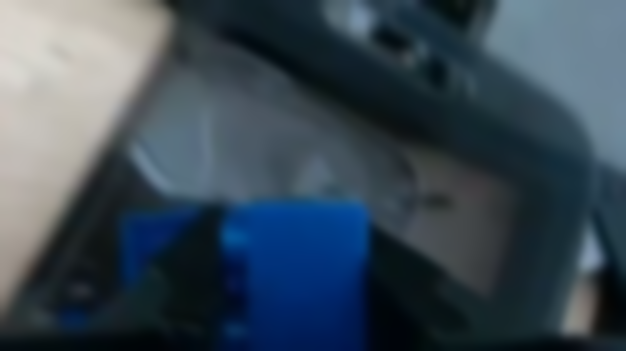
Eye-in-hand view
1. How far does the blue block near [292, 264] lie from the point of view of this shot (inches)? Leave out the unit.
3
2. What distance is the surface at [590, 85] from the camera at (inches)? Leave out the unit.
56
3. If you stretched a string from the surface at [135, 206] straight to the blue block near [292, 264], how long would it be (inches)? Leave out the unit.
5
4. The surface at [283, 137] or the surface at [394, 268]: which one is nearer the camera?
surface at [394, 268]
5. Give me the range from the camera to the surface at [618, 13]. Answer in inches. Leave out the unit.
58
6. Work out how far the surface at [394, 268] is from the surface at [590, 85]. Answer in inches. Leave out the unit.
60
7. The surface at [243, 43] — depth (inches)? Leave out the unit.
8
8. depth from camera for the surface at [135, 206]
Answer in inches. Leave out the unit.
8
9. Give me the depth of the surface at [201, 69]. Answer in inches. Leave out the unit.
8
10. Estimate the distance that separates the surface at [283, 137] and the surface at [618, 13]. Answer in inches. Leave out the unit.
62
